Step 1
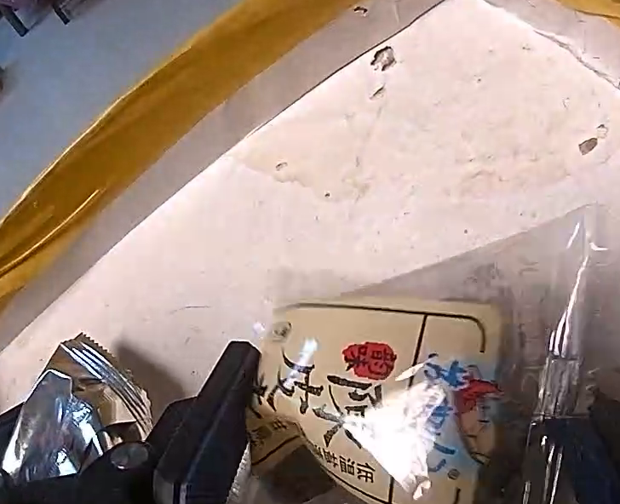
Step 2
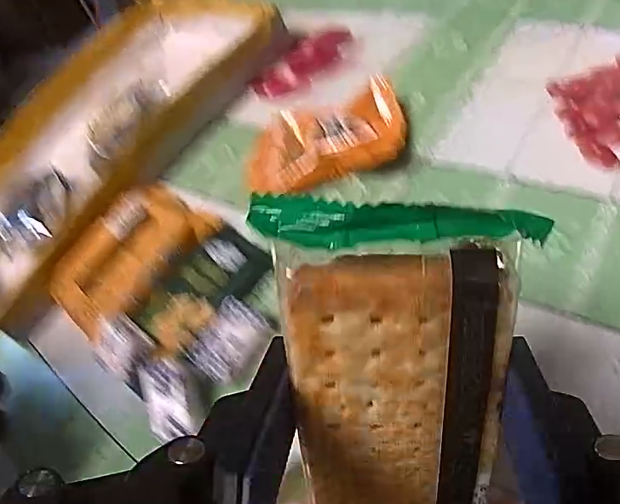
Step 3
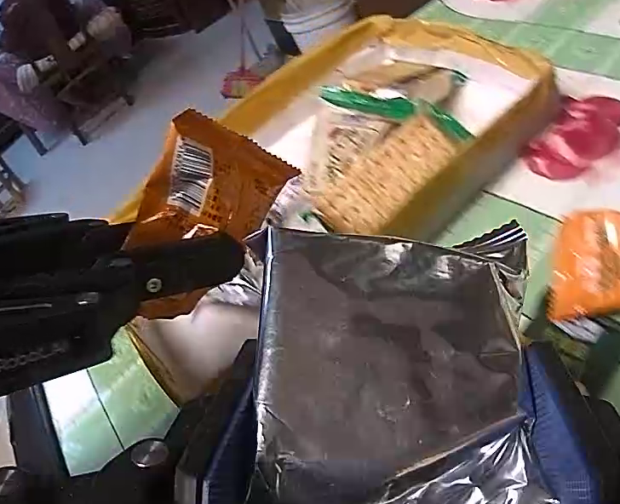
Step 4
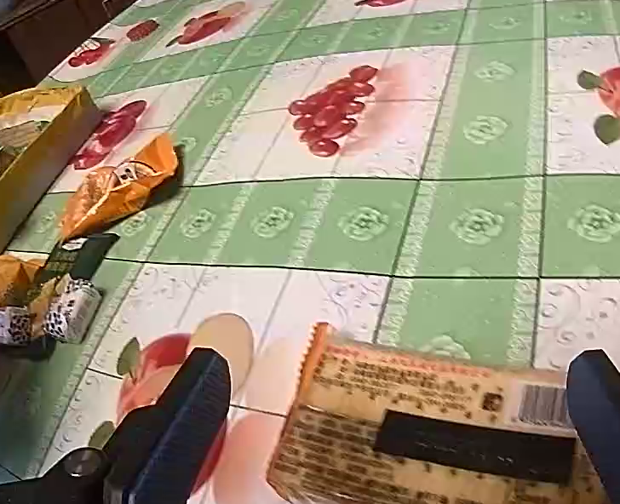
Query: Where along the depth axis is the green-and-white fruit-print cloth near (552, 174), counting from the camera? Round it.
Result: around 9 in
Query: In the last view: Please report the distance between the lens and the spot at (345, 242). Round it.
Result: around 9 in
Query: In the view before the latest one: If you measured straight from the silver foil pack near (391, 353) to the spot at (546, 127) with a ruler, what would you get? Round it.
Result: around 10 in
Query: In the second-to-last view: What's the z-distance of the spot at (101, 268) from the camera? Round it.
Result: around 6 in
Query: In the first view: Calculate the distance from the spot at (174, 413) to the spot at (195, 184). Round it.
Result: around 5 in
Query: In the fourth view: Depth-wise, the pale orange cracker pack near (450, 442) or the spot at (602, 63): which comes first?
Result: the pale orange cracker pack near (450, 442)
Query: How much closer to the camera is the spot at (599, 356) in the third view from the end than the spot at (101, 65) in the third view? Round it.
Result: 110 in
